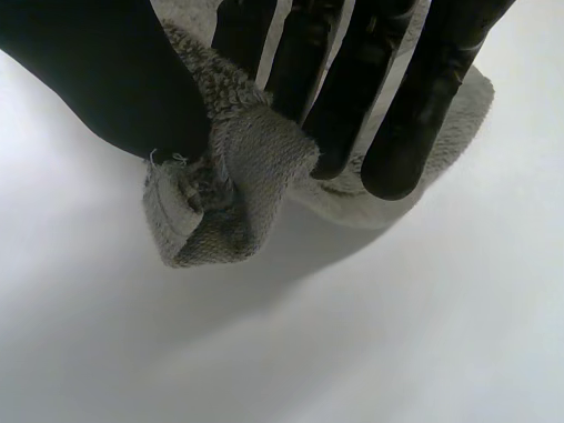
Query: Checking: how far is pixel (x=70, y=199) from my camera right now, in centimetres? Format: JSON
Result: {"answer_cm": 22.0}
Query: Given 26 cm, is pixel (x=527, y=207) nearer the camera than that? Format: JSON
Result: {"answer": false}
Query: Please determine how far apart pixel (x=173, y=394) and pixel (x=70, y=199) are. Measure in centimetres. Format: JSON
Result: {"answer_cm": 11.3}
